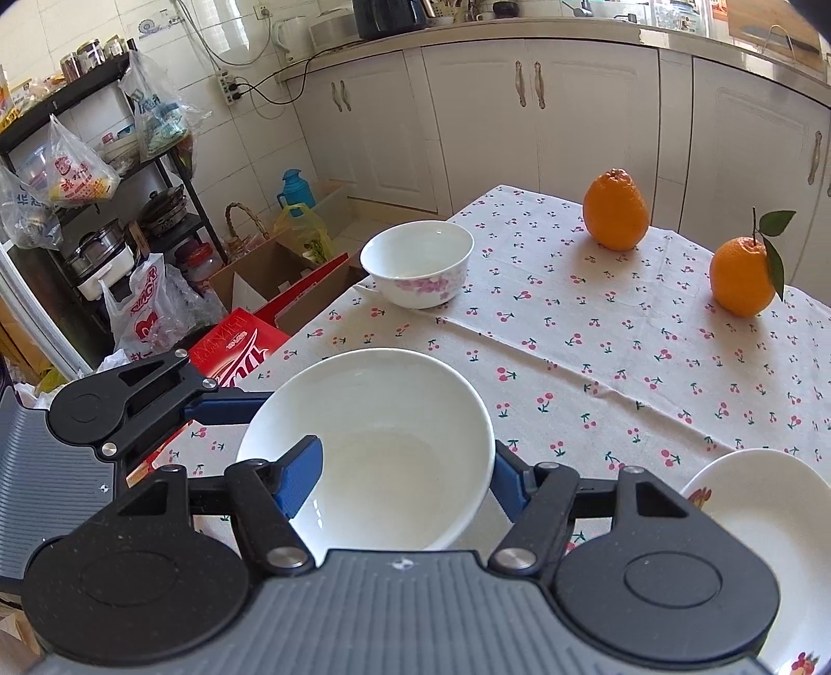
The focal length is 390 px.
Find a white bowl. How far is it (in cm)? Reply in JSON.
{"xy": [416, 263], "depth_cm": 41.4}
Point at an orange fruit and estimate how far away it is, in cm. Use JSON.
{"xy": [616, 216], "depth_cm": 35.4}
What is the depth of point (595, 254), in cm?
39.4
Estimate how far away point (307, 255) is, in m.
1.335
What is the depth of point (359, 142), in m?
1.478
